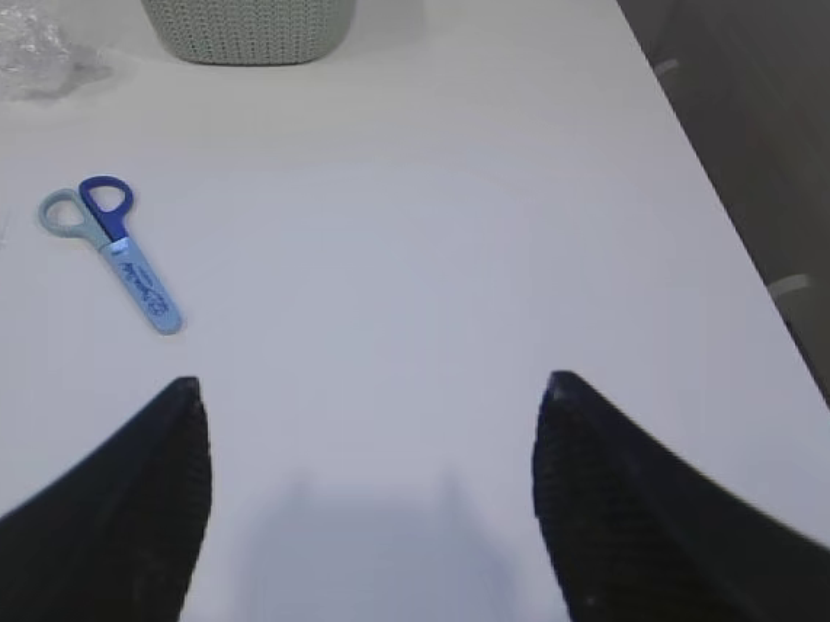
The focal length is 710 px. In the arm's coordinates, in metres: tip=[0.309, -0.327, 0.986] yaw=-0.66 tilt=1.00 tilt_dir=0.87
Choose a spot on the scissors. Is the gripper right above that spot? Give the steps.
Scissors: pixel (101, 228)
Spot straight below the gripper: (325, 588)
Offset right in the picture ≈ -0.134 m
Offset up in the picture ≈ 0.191 m
Picture right, in the arm's axes = (cos(yaw), sin(yaw)) = (cos(-0.66), sin(-0.66)) = (0.790, -0.613)
Picture up, in the arm's axes = (-sin(yaw), cos(yaw)) = (0.613, 0.790)
Move = offset right · picture right + offset up · picture up = -0.134 · (0.790, -0.613) + 0.191 · (0.613, 0.790) = (0.011, 0.233) m
Target = tip + move = (0.309, -0.327) + (0.011, 0.233) = (0.320, -0.094) m
Distance to move = √(0.011² + 0.233²) = 0.233 m
Lined up (within 0.02 m)? 0.233 ≥ 0.02, so no
